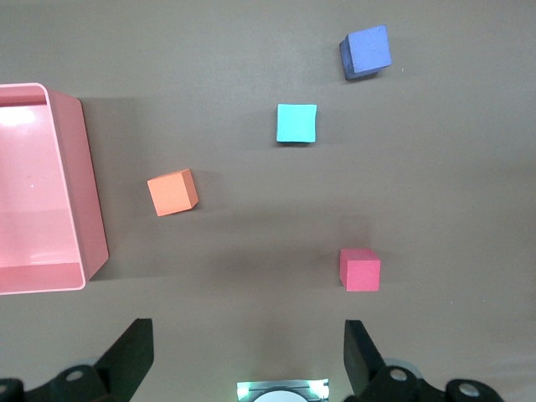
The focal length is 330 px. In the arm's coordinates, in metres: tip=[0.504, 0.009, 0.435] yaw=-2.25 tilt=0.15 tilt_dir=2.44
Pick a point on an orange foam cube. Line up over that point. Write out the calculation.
Orange foam cube: at (173, 193)
Spot straight below the gripper: (265, 180)
Offset right in the picture: about -0.151 m
Offset up in the picture: about -0.007 m
Picture right, in the arm's axes = (cos(yaw), sin(yaw)) = (cos(-2.25), sin(-2.25)) = (-0.628, -0.778)
Picture up, in the arm's axes = (-sin(yaw), cos(yaw)) = (0.778, -0.628)
Move = offset right * picture right + offset up * picture up = -0.151 * (-0.628, -0.778) + (-0.007) * (0.778, -0.628) = (0.089, 0.122) m
Goal = tip + move = (0.504, 0.009) + (0.089, 0.122) = (0.593, 0.131) m
Distance to move = sqrt(0.089^2 + 0.122^2) = 0.151 m
Already lined up (within 0.02 m)? 0.151 >= 0.02, so no
